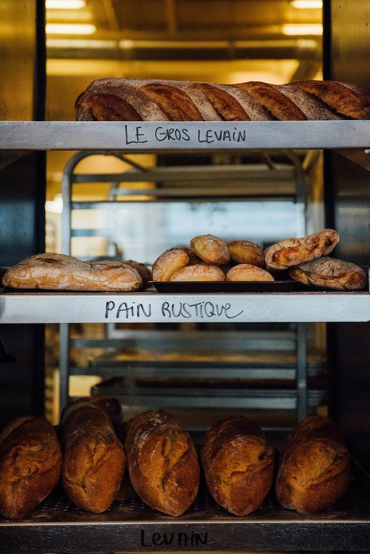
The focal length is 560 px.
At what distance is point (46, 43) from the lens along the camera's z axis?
6.70 feet

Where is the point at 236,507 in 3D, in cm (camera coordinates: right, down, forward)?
(11, 50, 121)

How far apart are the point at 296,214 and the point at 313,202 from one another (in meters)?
0.18

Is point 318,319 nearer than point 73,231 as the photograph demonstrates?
Yes

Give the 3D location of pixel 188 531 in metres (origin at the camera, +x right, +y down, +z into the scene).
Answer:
(0.01, 0.53, 1.17)

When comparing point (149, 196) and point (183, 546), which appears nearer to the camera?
point (183, 546)

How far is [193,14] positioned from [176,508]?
1.80m

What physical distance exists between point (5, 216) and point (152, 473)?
2.51ft

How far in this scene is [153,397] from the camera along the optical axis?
86.0 inches

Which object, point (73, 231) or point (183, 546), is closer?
point (183, 546)

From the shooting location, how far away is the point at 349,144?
1.14 metres

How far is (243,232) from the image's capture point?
2250 millimetres

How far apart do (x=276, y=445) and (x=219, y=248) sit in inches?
31.3

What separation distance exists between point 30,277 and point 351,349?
0.93 metres

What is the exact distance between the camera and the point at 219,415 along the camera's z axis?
2357mm

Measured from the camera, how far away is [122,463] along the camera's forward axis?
1290 millimetres

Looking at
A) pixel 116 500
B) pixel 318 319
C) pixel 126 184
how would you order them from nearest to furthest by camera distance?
1. pixel 318 319
2. pixel 116 500
3. pixel 126 184

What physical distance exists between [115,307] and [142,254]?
1167mm

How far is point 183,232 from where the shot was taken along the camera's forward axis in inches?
90.7

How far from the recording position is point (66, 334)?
202 cm

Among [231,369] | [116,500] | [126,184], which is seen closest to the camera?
[116,500]

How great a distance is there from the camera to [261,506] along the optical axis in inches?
50.2

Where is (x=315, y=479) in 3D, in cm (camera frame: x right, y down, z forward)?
(29, 44, 123)
